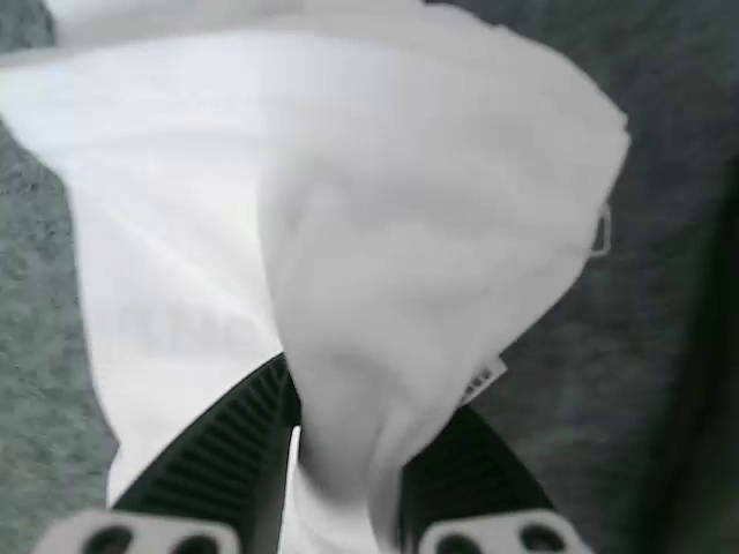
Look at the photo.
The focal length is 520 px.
The range from the camera to the spot at (69, 172) is 0.158 metres.
The z-distance from the camera to the spot at (77, 438) is 0.185 metres.
The camera is separated from the spot at (355, 51) by 0.141 metres.
The vector from the spot at (77, 438) to the spot at (44, 34) has a length of 0.132 metres.
The spot at (180, 162) lies at roughly 0.154 metres from the camera.
In this image, the depth of the spot at (305, 132) is roughly 0.148 metres.
